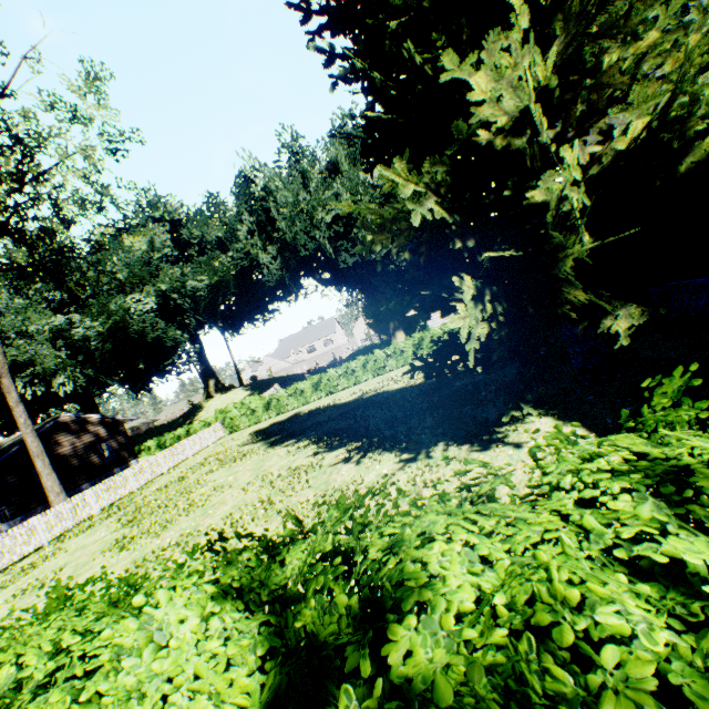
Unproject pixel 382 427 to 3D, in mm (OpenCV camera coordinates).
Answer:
(954, 2450, 11969)

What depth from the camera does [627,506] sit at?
1399mm

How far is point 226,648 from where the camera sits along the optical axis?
128 cm

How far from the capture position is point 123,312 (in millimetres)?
32781

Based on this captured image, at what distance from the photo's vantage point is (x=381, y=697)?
3.61ft

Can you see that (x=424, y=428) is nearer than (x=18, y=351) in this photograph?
Yes

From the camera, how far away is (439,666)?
3.10 feet

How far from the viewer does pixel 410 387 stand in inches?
674

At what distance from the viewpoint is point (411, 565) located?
4.19ft

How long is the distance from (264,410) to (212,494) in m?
16.8

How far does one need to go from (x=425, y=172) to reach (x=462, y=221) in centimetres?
161

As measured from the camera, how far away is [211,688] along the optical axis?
1.31 m

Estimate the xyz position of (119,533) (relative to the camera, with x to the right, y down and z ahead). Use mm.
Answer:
(-8296, 6305, 12492)

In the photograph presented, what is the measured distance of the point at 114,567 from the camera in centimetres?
916

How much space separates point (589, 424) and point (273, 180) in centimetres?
3739

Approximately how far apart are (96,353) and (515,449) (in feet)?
138

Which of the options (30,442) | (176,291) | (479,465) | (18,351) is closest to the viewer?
(479,465)

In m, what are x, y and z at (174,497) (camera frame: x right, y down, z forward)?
(-7.36, 5.86, 14.48)

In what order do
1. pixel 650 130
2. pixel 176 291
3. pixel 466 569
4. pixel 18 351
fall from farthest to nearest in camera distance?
pixel 176 291 → pixel 18 351 → pixel 650 130 → pixel 466 569

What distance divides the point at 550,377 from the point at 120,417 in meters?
34.3

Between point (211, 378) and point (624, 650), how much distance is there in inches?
2291

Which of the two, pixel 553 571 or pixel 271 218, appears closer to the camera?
pixel 553 571

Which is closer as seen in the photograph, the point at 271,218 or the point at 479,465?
the point at 479,465
